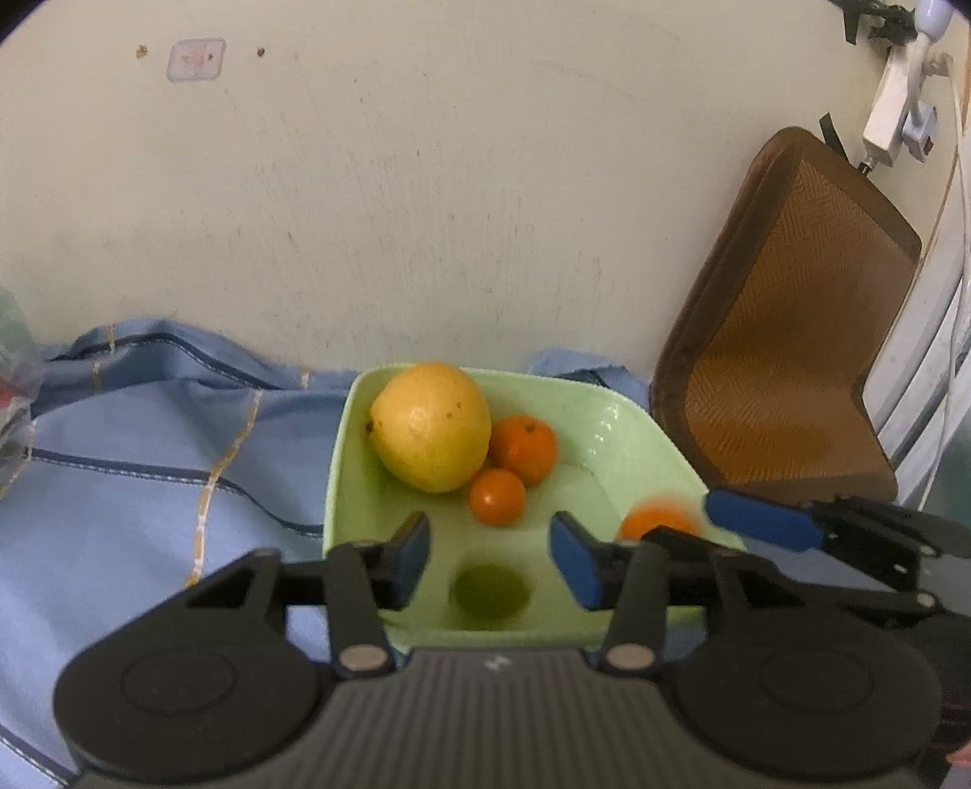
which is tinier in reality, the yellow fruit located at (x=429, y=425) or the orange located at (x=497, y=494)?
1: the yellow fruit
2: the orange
2
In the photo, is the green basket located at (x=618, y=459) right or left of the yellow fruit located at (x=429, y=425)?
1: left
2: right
2
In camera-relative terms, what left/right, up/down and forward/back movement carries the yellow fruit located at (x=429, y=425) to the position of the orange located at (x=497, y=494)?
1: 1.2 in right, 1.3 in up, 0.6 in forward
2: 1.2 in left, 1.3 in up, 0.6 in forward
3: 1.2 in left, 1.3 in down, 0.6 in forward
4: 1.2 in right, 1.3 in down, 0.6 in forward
4
